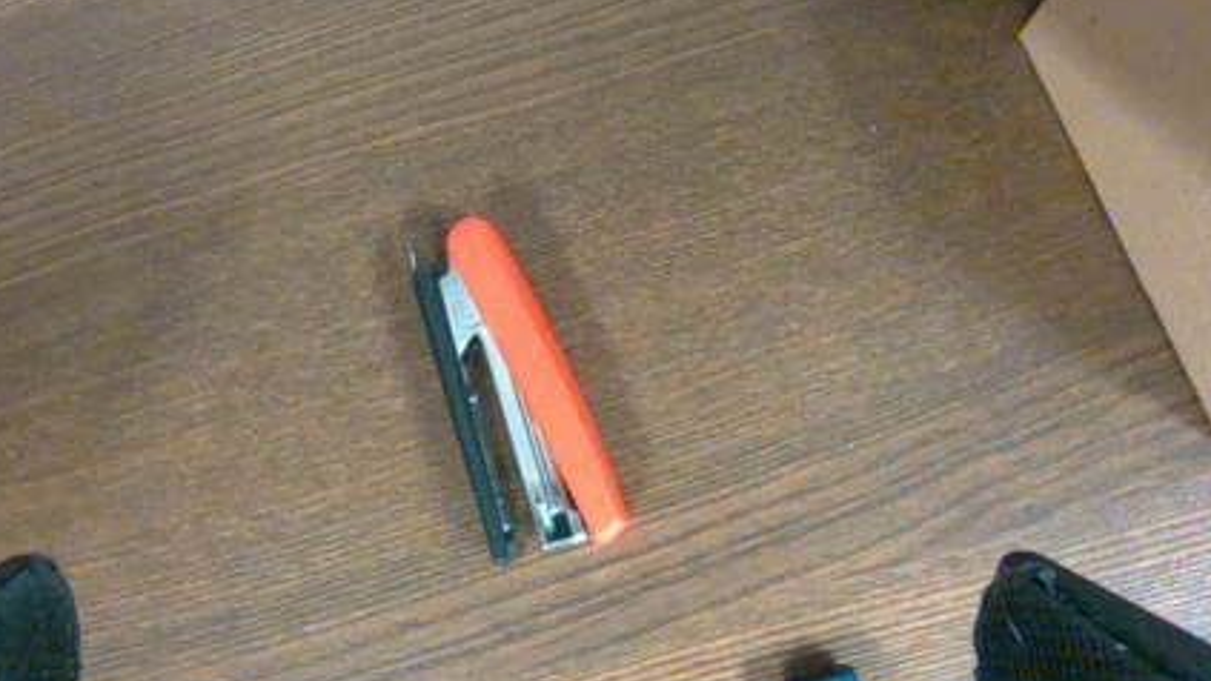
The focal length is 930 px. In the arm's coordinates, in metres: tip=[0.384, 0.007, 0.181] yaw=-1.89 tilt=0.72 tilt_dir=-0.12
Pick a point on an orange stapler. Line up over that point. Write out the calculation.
Orange stapler: pixel (490, 336)
Spot straight below the gripper: (638, 537)
Offset right in the image ~ -0.041 m
Offset up in the image ~ 0.058 m
Image right, in the arm's axes = (cos(yaw), sin(yaw)) = (cos(-1.89), sin(-1.89)) = (-0.314, -0.949)
Image up, in the arm's axes = (-sin(yaw), cos(yaw)) = (0.949, -0.314)
Move = offset right * image right + offset up * image up = -0.041 * (-0.314, -0.949) + 0.058 * (0.949, -0.314) = (0.068, 0.021) m
Goal = tip + move = (0.384, 0.007) + (0.068, 0.021) = (0.452, 0.028) m
Length of the move = sqrt(0.068**2 + 0.021**2) = 0.071 m
Already lined up (within 0.02 m)? 0.071 >= 0.02, so no
